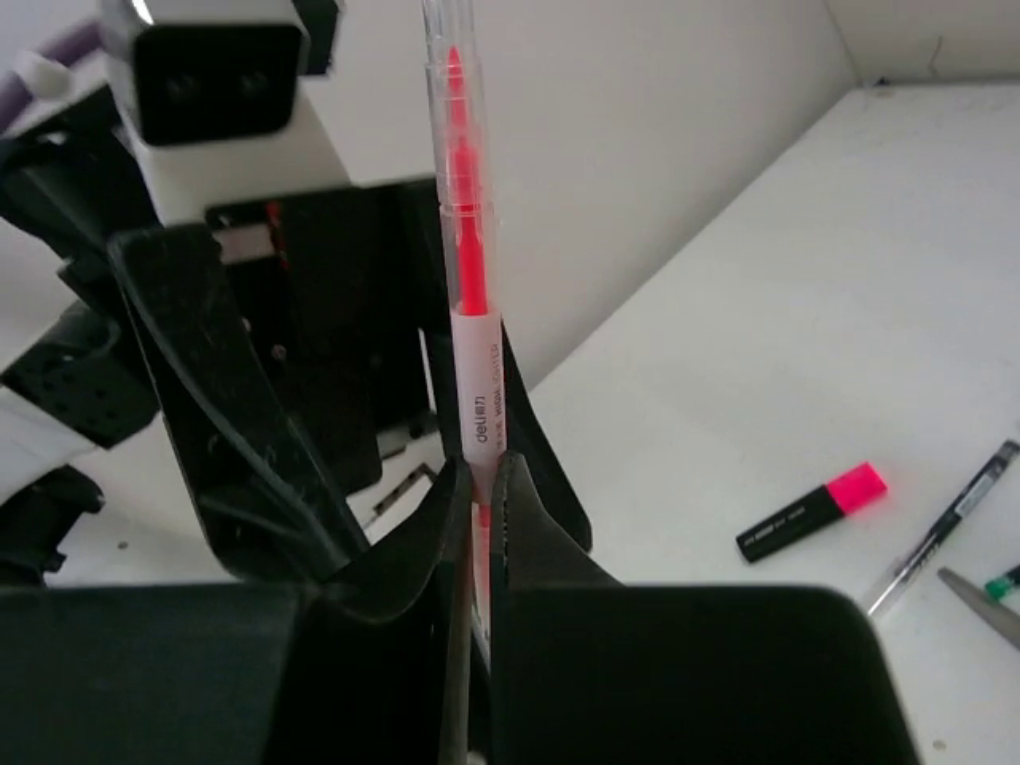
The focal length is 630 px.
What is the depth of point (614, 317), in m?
0.766
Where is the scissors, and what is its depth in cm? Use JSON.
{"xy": [990, 609], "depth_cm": 33.6}
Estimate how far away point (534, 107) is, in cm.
68.6
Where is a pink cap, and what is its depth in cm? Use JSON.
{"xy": [858, 486], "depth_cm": 41.5}
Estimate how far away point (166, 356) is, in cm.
15.5
